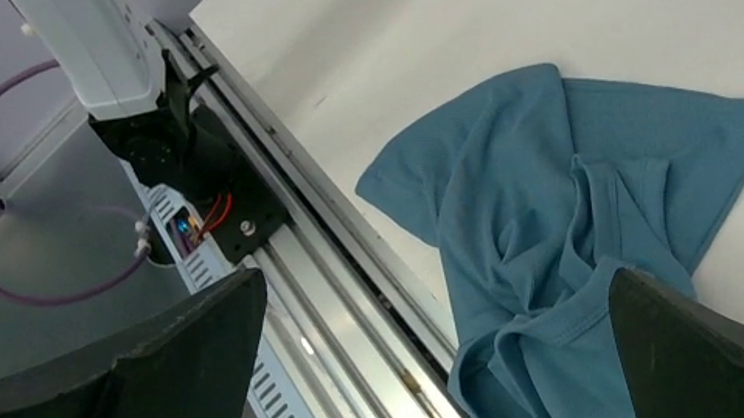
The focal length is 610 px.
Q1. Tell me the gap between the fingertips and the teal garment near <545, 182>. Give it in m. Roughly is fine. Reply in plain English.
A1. Looks like 0.30 m.

